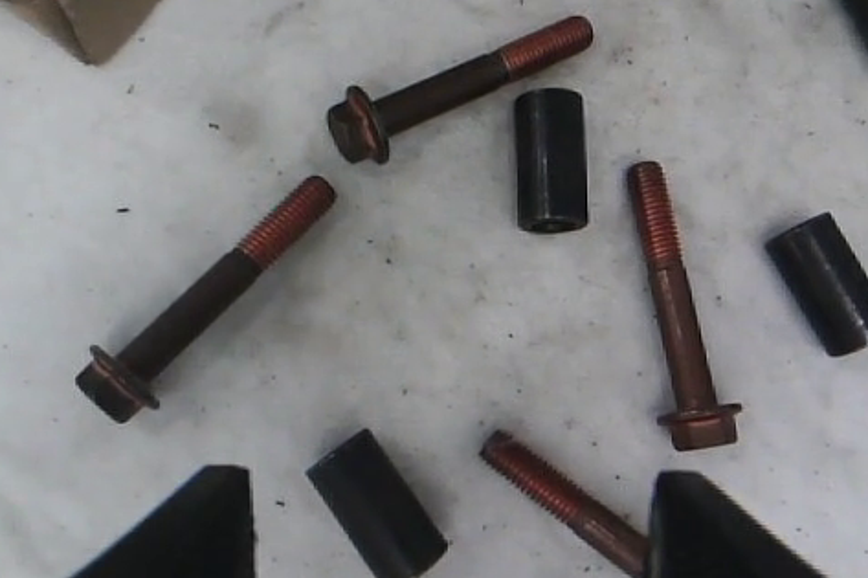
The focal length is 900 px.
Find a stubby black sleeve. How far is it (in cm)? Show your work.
Location: (378, 509)
Endpoints: (336, 449), (421, 575)
Apparent span = √((421 - 336)² + (575 - 449)²) = 152 px
Physical span ≈ 3.3 cm
Depth = focal length × physical span / apparent span = 900 × 3.3 / 152 = 19.5 cm
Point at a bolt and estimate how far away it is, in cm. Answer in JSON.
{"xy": [567, 507], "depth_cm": 21.3}
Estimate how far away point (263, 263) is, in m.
0.216
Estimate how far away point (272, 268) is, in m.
0.223
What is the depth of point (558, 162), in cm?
22.2
